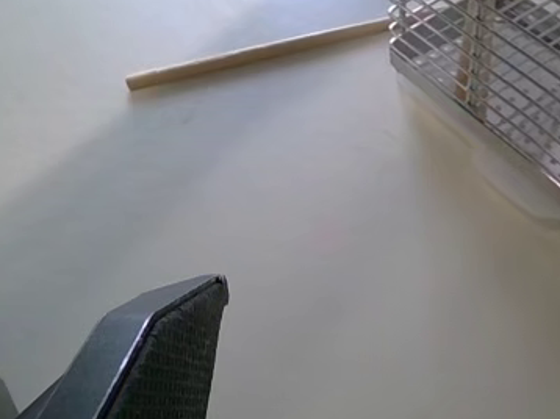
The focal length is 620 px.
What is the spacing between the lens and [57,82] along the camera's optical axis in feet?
1.320

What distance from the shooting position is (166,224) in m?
0.318

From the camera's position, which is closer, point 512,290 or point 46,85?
point 512,290

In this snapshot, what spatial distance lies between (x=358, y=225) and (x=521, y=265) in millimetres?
78

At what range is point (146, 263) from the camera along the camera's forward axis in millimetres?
304

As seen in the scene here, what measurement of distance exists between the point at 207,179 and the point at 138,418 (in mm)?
269

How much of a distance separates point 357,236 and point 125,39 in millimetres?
221

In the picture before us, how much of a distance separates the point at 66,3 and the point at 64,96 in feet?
0.317

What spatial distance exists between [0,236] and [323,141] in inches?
6.86

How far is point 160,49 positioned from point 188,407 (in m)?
0.353

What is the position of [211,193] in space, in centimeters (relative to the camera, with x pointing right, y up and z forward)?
(-3.4, 0.8, 32.6)

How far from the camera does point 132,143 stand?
1.176 feet

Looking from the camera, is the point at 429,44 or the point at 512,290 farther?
the point at 429,44

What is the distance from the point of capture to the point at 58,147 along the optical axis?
1.202 ft

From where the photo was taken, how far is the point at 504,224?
0.927ft

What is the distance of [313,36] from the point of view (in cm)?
38.1

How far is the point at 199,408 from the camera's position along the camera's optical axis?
0.288 ft

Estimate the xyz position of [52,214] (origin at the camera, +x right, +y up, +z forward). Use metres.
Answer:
(-0.118, -0.003, 0.335)

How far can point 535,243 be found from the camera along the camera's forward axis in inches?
10.74

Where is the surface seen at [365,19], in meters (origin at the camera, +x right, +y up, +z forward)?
(0.054, 0.120, 0.393)

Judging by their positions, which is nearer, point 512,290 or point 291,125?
point 512,290
